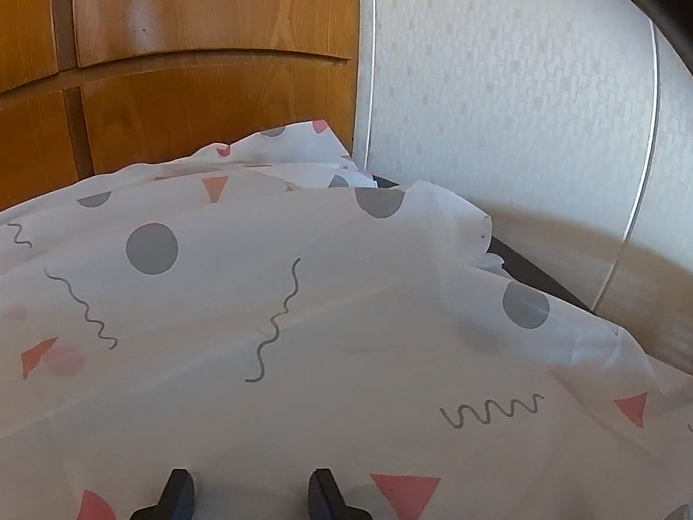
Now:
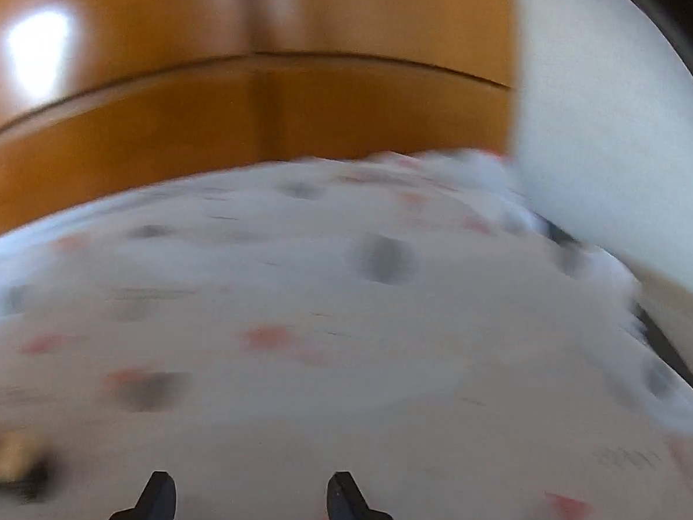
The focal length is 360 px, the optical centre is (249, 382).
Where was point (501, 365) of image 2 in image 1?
[302, 330]
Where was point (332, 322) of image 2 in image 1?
[107, 324]
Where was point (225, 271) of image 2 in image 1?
[16, 295]
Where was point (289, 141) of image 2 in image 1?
[105, 153]
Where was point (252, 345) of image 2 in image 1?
[27, 363]
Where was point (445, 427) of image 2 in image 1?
[220, 413]
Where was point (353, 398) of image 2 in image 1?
[113, 400]
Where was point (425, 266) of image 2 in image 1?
[204, 243]
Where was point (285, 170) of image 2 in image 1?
[99, 183]
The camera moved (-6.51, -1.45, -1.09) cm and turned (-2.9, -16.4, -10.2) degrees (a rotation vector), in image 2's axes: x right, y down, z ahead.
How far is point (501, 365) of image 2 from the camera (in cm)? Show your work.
Match in image 1: (302, 330)
Lens distortion: too large to triangulate
Depth by eye ≈ 16.7 cm
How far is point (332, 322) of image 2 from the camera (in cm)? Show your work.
Match in image 1: (107, 324)
Lens distortion: too large to triangulate
Depth by eye ≈ 20.8 cm
